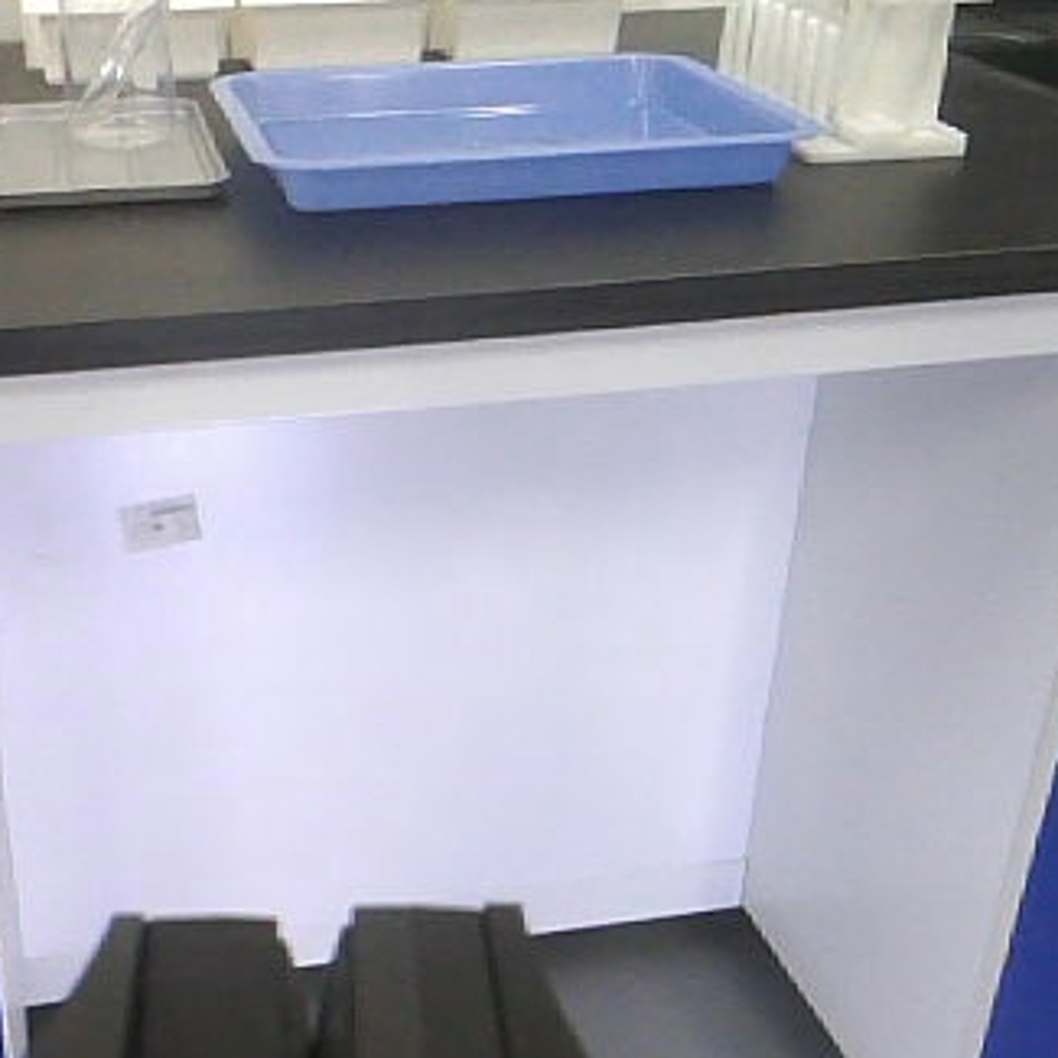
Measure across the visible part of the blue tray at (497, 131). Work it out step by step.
Real size ~ 32.7 cm
Opposite edges: (241, 142), (810, 118)
Size in the image = sqrt((810 - 241)**2 + (142 - 118)**2) = 570 px
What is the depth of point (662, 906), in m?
1.490
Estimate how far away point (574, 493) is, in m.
1.258
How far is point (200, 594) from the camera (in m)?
1.236
